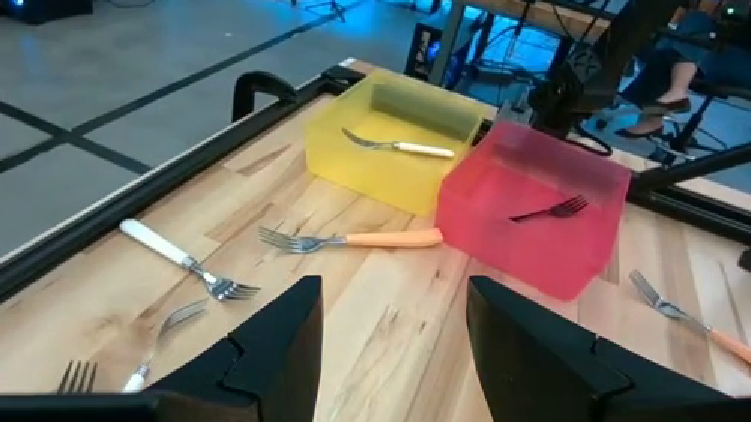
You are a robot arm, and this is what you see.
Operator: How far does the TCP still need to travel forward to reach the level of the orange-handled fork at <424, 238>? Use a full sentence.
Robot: For the fingertips to be even with the orange-handled fork at <424, 238>, the arm must advance 394 millimeters.
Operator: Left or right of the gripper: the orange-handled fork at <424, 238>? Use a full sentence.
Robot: To center on the orange-handled fork at <424, 238>, the arm must translate right.
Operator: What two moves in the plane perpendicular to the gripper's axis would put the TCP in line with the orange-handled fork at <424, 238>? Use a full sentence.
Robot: The in-plane displacement from the gripper axis to the orange-handled fork at <424, 238> amounts to 69 millimeters right and 151 millimeters down.
